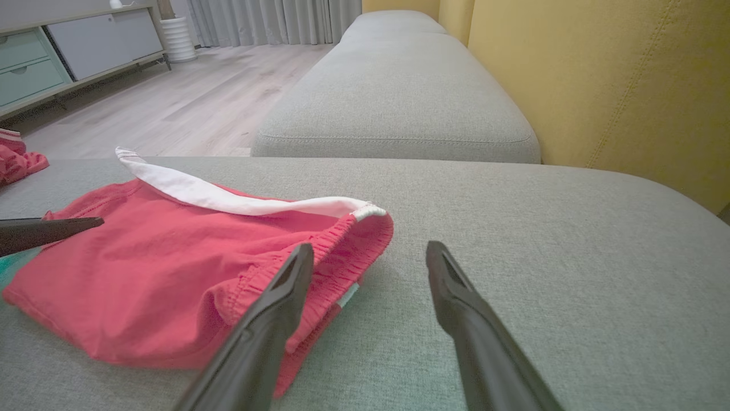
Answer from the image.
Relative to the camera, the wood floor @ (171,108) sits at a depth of 166.7 centimetres.
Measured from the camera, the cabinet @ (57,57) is 156.4 centimetres away.
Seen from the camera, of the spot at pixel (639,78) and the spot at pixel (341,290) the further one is the spot at pixel (639,78).
